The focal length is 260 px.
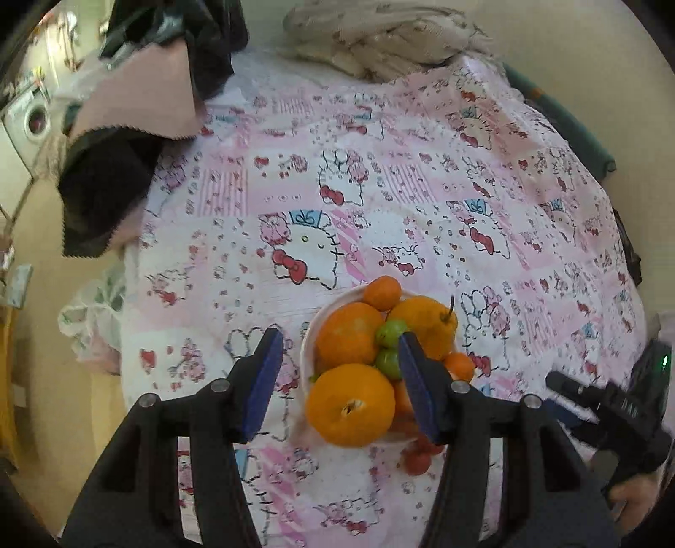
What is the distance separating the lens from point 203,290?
11.87 inches

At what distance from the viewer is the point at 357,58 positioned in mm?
708

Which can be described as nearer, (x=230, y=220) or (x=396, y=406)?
(x=396, y=406)

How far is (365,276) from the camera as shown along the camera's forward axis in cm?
35.7

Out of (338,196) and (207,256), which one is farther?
(338,196)

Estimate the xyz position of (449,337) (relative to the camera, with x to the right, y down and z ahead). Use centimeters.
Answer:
(11.4, 6.9, 24.4)

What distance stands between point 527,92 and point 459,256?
3.458ft

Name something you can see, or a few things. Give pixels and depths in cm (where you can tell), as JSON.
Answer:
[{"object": "bowl", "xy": [307, 350], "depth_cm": 27.7}, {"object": "crumpled blanket", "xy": [379, 38]}]

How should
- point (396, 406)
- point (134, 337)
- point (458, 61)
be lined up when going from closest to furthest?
1. point (396, 406)
2. point (134, 337)
3. point (458, 61)

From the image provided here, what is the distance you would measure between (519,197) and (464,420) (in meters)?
0.65

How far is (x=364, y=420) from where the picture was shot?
186mm

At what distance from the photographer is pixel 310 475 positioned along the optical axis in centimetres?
22.0

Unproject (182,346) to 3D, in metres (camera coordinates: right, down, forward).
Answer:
(-0.190, 0.093, 0.264)

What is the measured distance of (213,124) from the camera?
447 millimetres

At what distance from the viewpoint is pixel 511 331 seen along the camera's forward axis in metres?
0.34

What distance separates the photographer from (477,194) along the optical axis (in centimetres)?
47.6

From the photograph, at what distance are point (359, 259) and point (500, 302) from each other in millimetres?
242

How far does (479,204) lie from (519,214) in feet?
0.41
